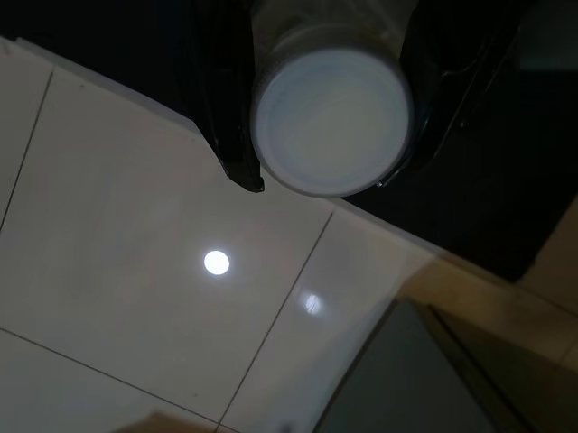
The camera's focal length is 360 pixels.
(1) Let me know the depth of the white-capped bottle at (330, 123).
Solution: It's about 2.9 in away.
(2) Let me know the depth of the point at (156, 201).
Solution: It's about 29.7 in away.
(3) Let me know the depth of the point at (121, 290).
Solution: It's about 31.6 in away.
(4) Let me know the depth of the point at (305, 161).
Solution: It's about 3.1 in away.
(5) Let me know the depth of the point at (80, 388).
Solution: It's about 33.7 in away.
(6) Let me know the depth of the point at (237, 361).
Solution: It's about 32.7 in away.
